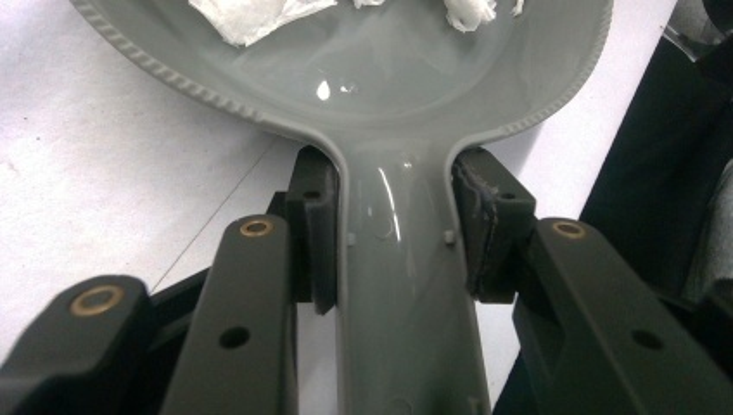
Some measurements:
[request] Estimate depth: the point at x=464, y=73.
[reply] roughly 134 mm
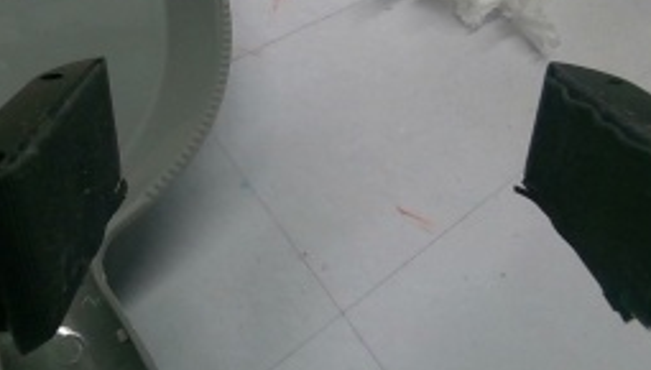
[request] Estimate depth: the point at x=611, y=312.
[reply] roughly 192 mm
